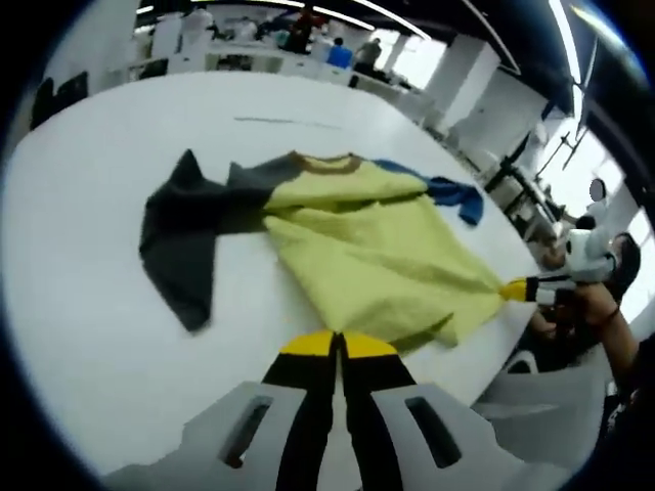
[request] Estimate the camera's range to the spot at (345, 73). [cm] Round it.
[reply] I'd estimate 190 cm.
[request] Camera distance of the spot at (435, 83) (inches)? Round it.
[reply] I'd estimate 132 in.
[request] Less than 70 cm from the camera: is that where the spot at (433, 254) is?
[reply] yes
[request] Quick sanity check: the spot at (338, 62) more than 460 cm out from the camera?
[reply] no
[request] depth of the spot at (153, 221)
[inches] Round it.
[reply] 7 in, roughly.
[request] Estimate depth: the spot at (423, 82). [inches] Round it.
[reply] Depth: 147 in.
